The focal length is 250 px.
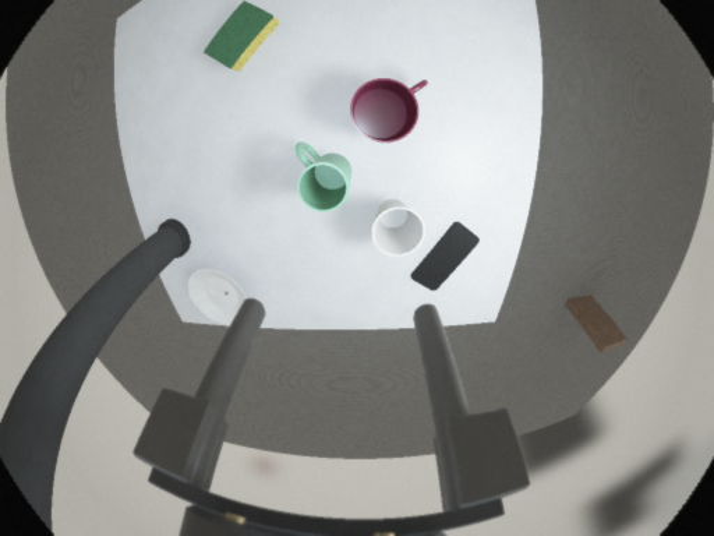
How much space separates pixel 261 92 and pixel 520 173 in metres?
0.48

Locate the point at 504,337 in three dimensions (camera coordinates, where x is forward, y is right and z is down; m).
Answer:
(1.703, 1.165, 0.547)

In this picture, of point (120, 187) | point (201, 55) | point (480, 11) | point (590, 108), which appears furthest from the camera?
point (120, 187)

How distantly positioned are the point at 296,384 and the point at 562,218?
2433 millimetres

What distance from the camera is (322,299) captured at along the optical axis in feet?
1.77

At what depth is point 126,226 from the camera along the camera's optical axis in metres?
1.23

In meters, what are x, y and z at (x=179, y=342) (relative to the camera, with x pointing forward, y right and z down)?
(1.848, -1.646, 0.691)

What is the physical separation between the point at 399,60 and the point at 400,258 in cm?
35.8

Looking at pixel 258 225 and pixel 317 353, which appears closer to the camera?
pixel 258 225

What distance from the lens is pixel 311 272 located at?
0.50 meters

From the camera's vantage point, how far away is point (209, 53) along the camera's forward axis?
0.800 feet

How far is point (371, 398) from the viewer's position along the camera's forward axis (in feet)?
7.05

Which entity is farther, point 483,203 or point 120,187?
point 120,187

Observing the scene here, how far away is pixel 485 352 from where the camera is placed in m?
1.80

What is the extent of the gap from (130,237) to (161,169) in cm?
153.0

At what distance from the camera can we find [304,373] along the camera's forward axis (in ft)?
6.37

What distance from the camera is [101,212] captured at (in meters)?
1.16

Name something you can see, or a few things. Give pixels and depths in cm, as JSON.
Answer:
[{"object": "plate", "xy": [215, 296], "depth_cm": 54.0}, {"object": "cup", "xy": [398, 228], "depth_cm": 43.9}, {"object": "phone", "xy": [445, 256], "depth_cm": 46.7}, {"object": "sponge", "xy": [241, 35], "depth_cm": 23.4}, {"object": "mug", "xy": [322, 179], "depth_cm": 39.8}]
